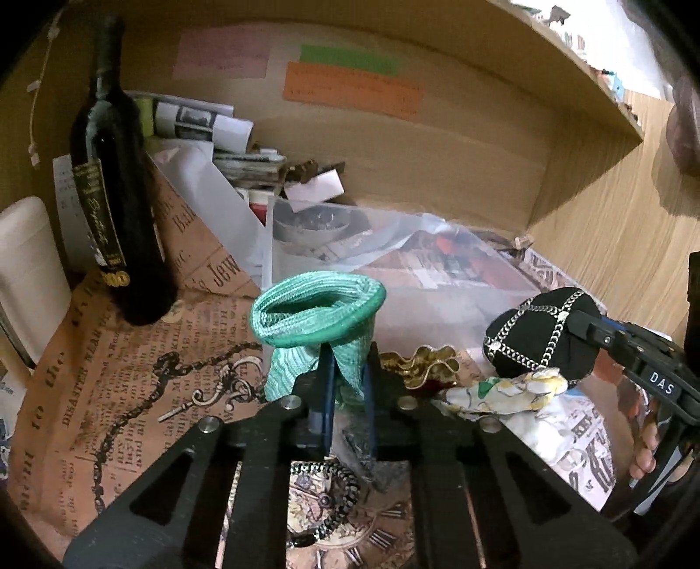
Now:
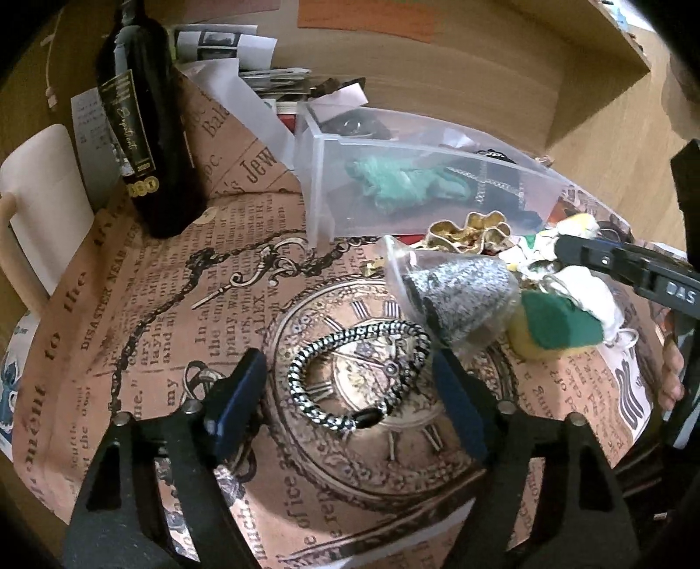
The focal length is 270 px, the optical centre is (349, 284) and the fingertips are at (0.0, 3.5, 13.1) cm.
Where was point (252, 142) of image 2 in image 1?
[217, 248]
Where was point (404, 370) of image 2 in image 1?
[336, 506]
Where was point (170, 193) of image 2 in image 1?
[141, 285]
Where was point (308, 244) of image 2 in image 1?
[264, 366]
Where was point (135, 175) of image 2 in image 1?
[107, 267]
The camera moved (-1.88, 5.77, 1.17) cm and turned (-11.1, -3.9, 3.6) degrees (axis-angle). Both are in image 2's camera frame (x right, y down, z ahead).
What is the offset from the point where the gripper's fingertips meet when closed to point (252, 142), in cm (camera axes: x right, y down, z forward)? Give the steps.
In image 1: (217, 248)
Lens distortion: too large to triangulate
Depth by eye ≈ 20.2 cm
Right of the camera ≈ -8.5 cm
Down from the camera ≈ -12.4 cm
Offset = (right, down, depth) - fingertips = (-8.5, -12.4, 20.2) - (0.0, 3.5, 13.1) = (-8.5, -15.9, 7.1) cm
Between the fingers? no
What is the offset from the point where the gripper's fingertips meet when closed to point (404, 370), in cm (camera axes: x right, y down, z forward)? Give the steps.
In image 1: (336, 506)
Lens distortion: too large to triangulate
Depth by eye ≈ 12.6 cm
Right of the camera ≈ 2.7 cm
Down from the camera ≈ 4.3 cm
Offset = (right, down, depth) - fingertips = (2.7, 4.3, 12.6) - (0.0, 3.5, 13.1) = (2.7, 0.8, -0.5) cm
Between the fingers? maybe
